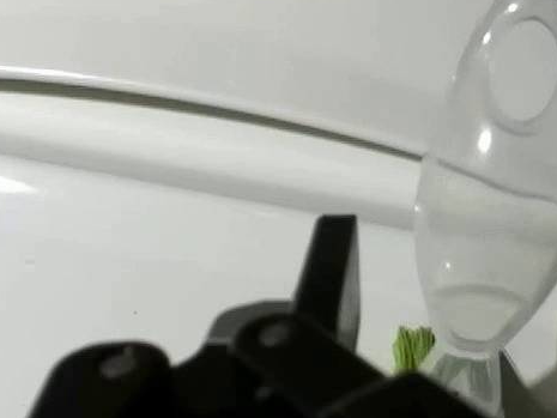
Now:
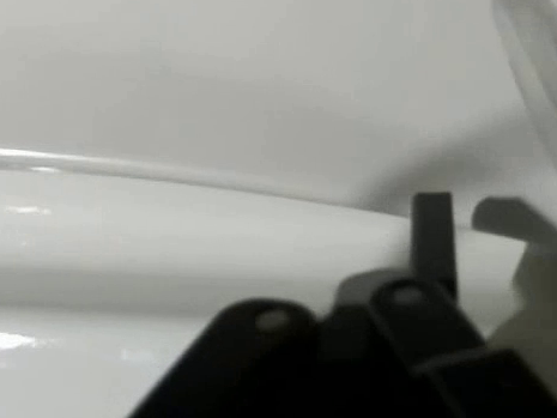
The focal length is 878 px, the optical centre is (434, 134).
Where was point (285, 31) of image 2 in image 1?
[439, 68]
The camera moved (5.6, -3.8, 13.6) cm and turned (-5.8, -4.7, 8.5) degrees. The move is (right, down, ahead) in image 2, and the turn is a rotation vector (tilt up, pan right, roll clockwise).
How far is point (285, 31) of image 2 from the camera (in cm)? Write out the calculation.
In image 1: (439, 68)
Lens distortion: small
Without the rotation = (439, 68) rotated by (5.8, 4.7, -8.5) degrees = (495, -28)
Disparity in x = 495 - 285 = 210 px
Pixels from centre = 495 - 434 = 61 px
Depth = (focal length · move right - pixels from centre · move ahead) / disparity = (878 · 5.6 - 61 · 13.6) / 210 = (4916.8 - 829.6) / 210 = 4087.2 / 210 = 19.5 cm
